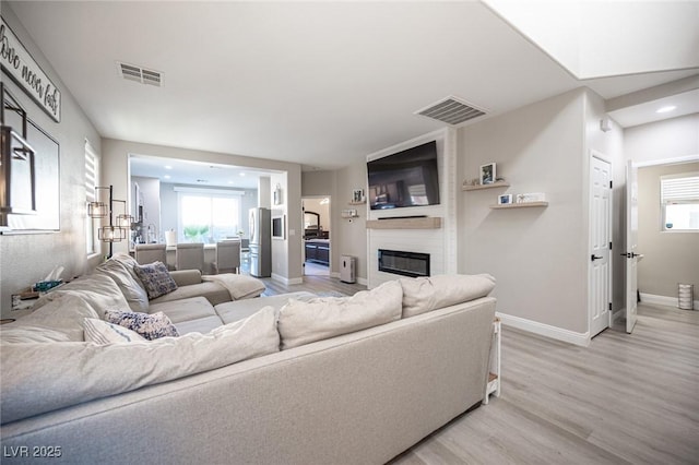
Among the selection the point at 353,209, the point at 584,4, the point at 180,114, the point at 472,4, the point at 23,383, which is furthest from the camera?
the point at 353,209

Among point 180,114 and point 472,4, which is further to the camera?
point 180,114

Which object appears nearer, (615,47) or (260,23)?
(260,23)

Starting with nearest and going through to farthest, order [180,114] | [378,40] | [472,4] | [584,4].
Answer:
[472,4] → [378,40] → [584,4] → [180,114]

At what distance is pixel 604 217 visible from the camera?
330 cm

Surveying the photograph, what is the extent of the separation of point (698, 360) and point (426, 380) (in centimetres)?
297

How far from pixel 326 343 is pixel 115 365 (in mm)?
721

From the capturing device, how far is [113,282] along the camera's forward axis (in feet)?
6.95

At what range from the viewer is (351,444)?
129cm

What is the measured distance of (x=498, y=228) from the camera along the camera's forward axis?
3.67m

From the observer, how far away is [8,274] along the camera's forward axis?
5.52 feet

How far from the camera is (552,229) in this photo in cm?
315

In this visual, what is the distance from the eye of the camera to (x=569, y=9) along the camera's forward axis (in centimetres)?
253

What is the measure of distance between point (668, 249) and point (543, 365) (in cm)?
357

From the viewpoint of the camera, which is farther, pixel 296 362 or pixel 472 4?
pixel 472 4

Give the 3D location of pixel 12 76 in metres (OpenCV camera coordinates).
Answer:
(-2.04, -0.94, 1.70)

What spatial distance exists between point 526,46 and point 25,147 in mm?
3302

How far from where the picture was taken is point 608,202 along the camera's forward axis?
341cm

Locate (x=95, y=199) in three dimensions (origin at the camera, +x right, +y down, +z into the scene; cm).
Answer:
(-357, -47, 395)

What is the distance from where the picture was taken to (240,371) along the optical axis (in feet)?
3.30

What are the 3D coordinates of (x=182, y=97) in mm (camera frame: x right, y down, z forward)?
(-1783, -1444, 3012)

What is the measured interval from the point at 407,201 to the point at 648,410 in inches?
137

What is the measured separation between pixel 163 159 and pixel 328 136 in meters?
2.98
